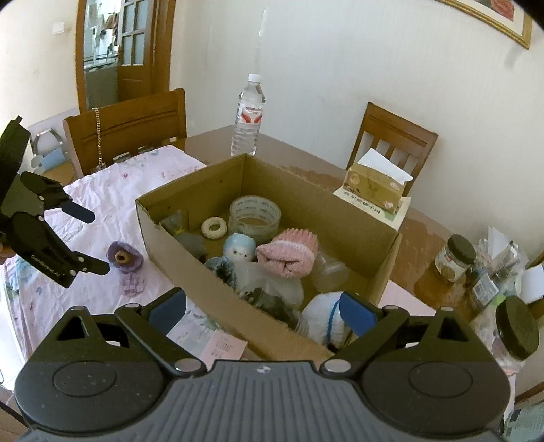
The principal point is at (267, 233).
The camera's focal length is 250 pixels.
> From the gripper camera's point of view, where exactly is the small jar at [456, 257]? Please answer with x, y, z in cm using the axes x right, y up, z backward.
(35.8, -4.5, -37.0)
